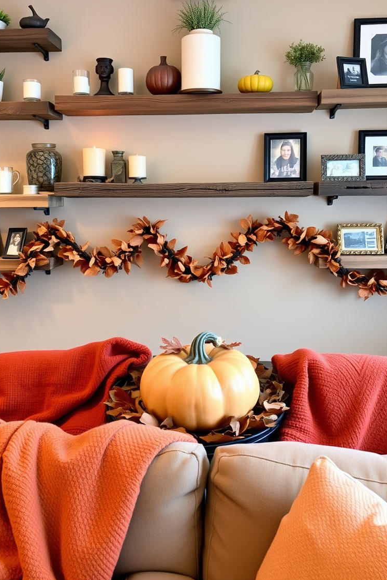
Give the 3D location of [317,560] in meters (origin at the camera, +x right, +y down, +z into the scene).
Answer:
(0.23, 0.49, 1.02)

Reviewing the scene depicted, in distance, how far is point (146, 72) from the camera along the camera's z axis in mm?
2784

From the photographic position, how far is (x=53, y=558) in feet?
3.94

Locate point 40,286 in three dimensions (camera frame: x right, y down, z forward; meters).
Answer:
(-0.84, -0.02, 2.98)

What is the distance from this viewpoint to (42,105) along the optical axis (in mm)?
2652

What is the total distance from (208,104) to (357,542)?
2.12m

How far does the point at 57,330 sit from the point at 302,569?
87.0 inches

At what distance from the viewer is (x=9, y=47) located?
2.74m

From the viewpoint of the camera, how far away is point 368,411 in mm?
1406

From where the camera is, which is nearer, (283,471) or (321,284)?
(283,471)

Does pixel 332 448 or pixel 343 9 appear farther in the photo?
pixel 343 9

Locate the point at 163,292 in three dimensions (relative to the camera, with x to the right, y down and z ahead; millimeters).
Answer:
(-163, 14, 2948)

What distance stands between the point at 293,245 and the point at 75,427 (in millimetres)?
1609

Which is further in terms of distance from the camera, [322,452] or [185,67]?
[185,67]

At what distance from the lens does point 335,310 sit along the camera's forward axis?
9.54 feet

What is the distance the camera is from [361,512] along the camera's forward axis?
3.45ft

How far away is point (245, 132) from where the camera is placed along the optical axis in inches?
110

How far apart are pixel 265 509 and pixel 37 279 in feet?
6.95

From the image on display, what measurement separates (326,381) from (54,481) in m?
0.71

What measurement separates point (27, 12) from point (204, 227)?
1.45 m

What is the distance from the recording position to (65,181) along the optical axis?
2918 mm
